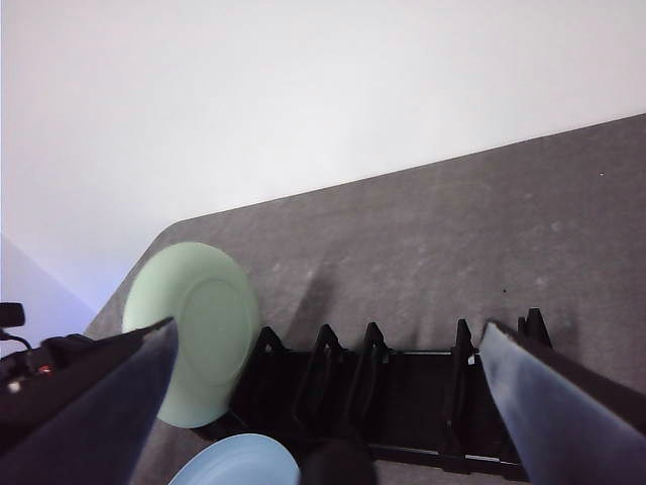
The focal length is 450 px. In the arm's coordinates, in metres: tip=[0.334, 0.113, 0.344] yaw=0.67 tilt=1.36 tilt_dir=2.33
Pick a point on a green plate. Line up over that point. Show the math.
Green plate: at (194, 327)
Going straight down, the gripper lands: below the picture
Offset right in the picture ≈ -0.205 m
Offset up in the picture ≈ 0.218 m
Picture right, in the arm's axes = (cos(yaw), sin(yaw)) = (cos(0.67), sin(0.67)) = (0.784, 0.621)
Picture up, in the arm's axes = (-sin(yaw), cos(yaw)) = (-0.621, 0.784)
Move = offset right × picture right + offset up × picture up = -0.205 × (0.784, 0.621) + 0.218 × (-0.621, 0.784) = (-0.296, 0.044) m
Target = tip + move = (0.334, 0.113) + (-0.296, 0.044) = (0.038, 0.157) m
Distance to move = √((-0.296)² + 0.044²) = 0.299 m
Lined up to begin with (within 0.02 m)? 0.299 ≥ 0.02, so no
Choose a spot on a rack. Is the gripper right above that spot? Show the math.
Rack: at (394, 399)
Going straight down, the gripper lands: below the picture
Offset right in the picture ≈ -0.062 m
Offset up in the picture ≈ 0.204 m
Picture right, in the arm's axes = (cos(yaw), sin(yaw)) = (cos(0.67), sin(0.67)) = (0.784, 0.621)
Picture up, in the arm's axes = (-sin(yaw), cos(yaw)) = (-0.621, 0.784)
Move = offset right × picture right + offset up × picture up = -0.062 × (0.784, 0.621) + 0.204 × (-0.621, 0.784) = (-0.175, 0.121) m
Target = tip + move = (0.334, 0.113) + (-0.175, 0.121) = (0.159, 0.234) m
Distance to move = √((-0.175)² + 0.121²) = 0.213 m
Lined up (within 0.02 m)? 0.213 ≥ 0.02, so no
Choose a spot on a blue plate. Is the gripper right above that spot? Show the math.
Blue plate: at (237, 464)
Going straight down, the gripper lands: below the picture
Offset right in the picture ≈ -0.250 m
Offset up in the picture ≈ 0.182 m
Picture right, in the arm's axes = (cos(yaw), sin(yaw)) = (cos(0.67), sin(0.67)) = (0.784, 0.621)
Picture up, in the arm's axes = (-sin(yaw), cos(yaw)) = (-0.621, 0.784)
Move = offset right × picture right + offset up × picture up = -0.250 × (0.784, 0.621) + 0.182 × (-0.621, 0.784) = (-0.309, -0.013) m
Target = tip + move = (0.334, 0.113) + (-0.309, -0.013) = (0.025, 0.100) m
Distance to move = √((-0.309)² + (-0.013)²) = 0.309 m
Lined up (within 0.02 m)? 0.309 ≥ 0.02, so no
